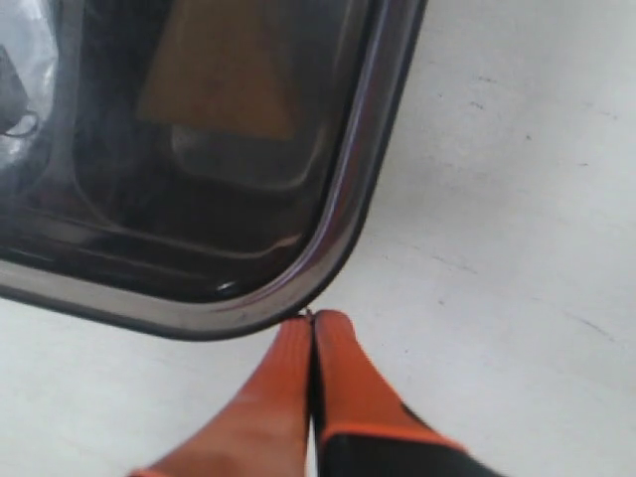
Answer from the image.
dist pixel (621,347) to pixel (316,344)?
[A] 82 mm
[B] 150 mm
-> B
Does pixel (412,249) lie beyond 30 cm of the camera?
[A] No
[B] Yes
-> A
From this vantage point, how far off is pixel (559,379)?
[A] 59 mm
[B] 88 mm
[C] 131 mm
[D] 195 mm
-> D
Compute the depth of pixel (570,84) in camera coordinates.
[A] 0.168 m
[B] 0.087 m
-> A
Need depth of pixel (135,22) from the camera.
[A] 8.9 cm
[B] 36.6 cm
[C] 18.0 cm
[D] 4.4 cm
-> C
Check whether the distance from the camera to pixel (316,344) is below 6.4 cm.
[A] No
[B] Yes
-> A
